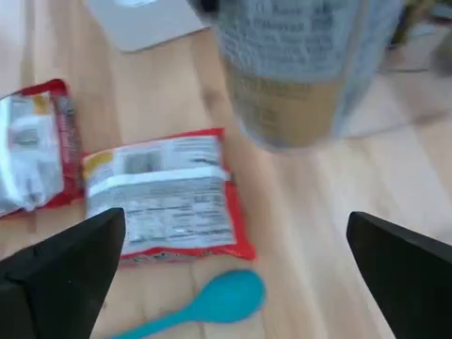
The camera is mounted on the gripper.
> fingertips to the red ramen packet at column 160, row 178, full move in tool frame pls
4.9 cm left / 3.3 cm down / 12.5 cm forward
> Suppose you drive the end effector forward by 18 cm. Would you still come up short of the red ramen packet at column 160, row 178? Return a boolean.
False
